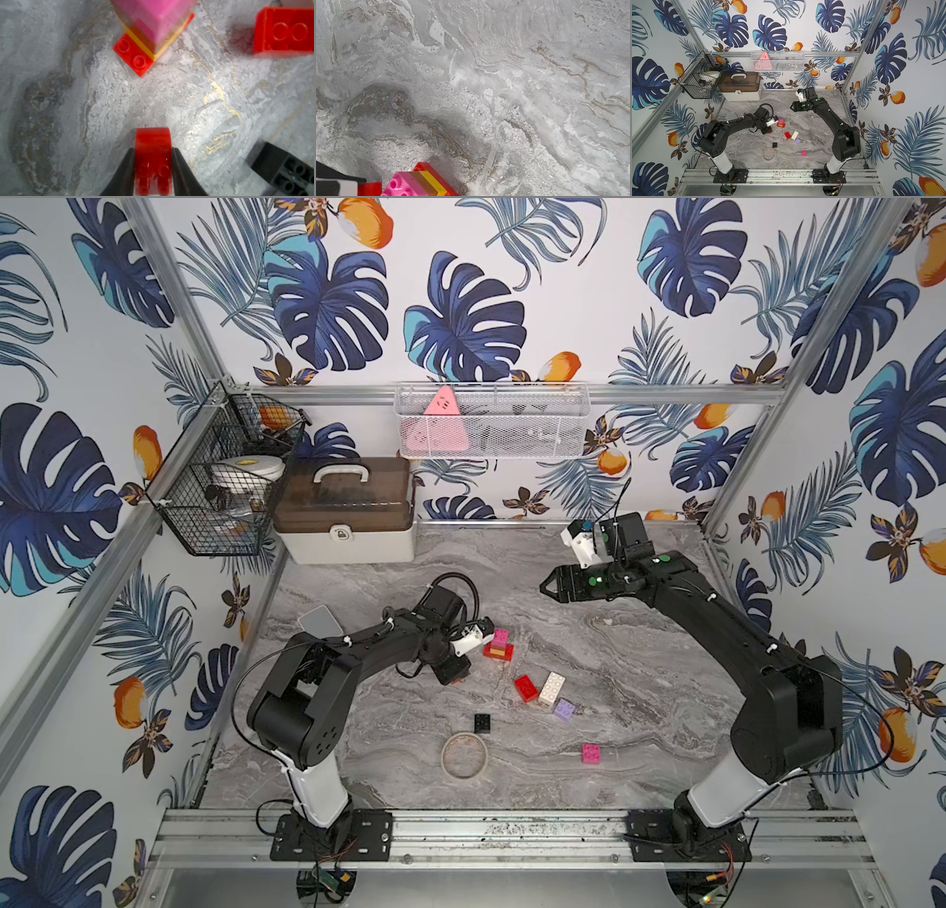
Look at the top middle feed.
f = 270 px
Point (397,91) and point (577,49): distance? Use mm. ~222 mm.
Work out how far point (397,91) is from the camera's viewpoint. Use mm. ~354 mm.
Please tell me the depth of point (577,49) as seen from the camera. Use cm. ~28.5 cm.
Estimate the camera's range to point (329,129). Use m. ~0.383 m.
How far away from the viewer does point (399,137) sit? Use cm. ~33.8 cm.
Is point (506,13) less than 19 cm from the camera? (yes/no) No.
